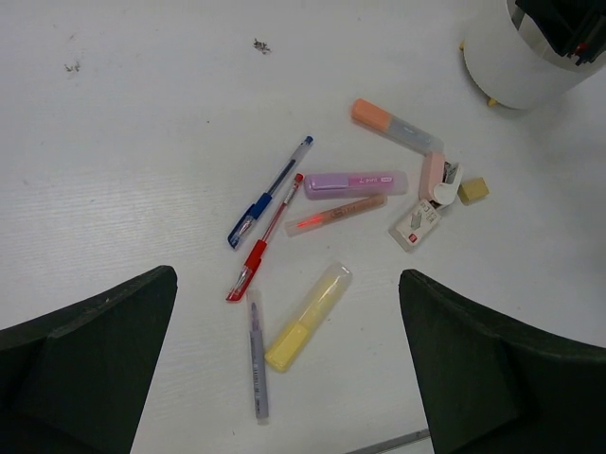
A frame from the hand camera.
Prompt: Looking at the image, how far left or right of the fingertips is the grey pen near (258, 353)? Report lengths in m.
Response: The left/right displacement of the grey pen near (258, 353) relative to the tool tip is 0.032 metres left.

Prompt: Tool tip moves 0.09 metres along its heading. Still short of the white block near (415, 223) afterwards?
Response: Yes

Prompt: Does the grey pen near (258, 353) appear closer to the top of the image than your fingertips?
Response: No.

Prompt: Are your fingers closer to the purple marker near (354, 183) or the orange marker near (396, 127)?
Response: Among the purple marker near (354, 183) and the orange marker near (396, 127), the end effector's fingertips are closer to the purple marker.

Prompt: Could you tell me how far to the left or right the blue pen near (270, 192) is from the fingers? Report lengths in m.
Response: The lateral shift required before the jaws line up with the blue pen near (270, 192) is 0.025 metres left.

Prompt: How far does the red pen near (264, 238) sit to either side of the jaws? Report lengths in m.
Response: The side-to-side move that centers the gripper on the red pen near (264, 238) is 0.029 metres left.

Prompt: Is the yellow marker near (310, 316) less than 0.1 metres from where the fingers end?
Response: No

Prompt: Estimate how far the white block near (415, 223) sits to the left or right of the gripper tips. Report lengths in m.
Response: I need to move sideways to line up with the white block near (415, 223), and the move is 0.128 metres right.

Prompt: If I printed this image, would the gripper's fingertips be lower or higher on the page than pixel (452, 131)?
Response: The gripper's fingertips are lower in the image.

